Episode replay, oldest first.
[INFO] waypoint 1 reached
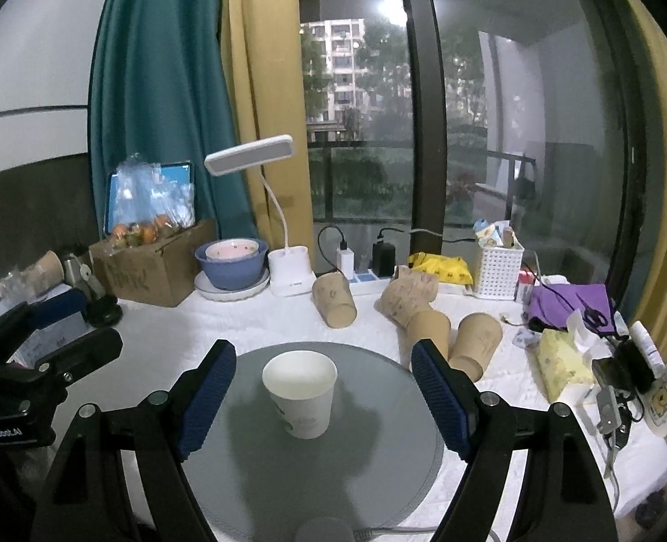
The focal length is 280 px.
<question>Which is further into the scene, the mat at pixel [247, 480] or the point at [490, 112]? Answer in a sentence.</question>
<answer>The point at [490, 112] is farther.</answer>
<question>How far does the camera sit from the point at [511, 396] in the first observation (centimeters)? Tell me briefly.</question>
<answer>28.5cm from the camera.</answer>
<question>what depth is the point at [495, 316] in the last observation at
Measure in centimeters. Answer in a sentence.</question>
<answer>It's about 46.3cm away.</answer>
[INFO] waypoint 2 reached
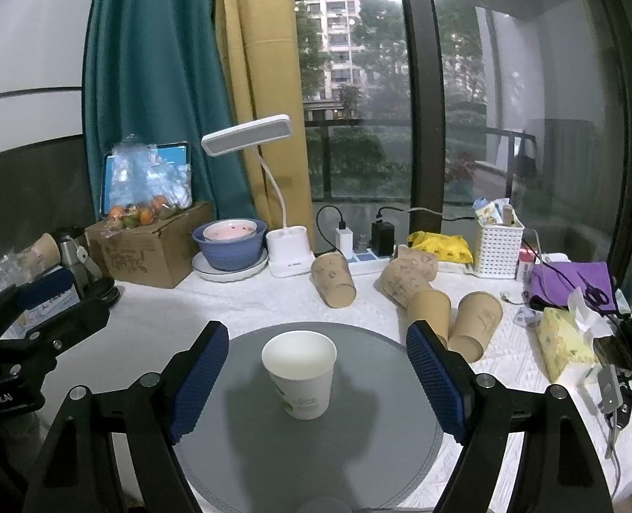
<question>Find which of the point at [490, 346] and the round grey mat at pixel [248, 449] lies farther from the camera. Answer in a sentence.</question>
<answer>The point at [490, 346], it's more distant.</answer>
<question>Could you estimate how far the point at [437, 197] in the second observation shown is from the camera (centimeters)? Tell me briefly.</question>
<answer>61.9cm from the camera.</answer>
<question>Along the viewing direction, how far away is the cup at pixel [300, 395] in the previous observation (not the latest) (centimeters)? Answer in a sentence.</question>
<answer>It's about 22.8cm away.</answer>
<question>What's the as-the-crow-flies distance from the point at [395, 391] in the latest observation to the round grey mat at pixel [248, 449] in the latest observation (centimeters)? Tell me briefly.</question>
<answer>About 17.9cm.</answer>
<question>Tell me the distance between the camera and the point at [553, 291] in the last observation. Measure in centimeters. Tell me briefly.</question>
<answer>Close to 37.9cm.</answer>
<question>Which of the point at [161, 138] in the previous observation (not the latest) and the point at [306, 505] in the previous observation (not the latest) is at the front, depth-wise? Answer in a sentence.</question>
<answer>The point at [306, 505] in the previous observation (not the latest) is nearer the lens.</answer>
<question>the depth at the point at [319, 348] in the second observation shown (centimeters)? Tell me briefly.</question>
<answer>About 26.6cm from the camera.</answer>
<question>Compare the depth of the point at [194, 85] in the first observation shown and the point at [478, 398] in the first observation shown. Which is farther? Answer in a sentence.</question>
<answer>The point at [194, 85] in the first observation shown is the more distant one.</answer>
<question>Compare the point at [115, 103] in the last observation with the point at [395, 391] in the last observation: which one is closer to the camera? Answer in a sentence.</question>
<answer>The point at [395, 391] in the last observation is in front.</answer>
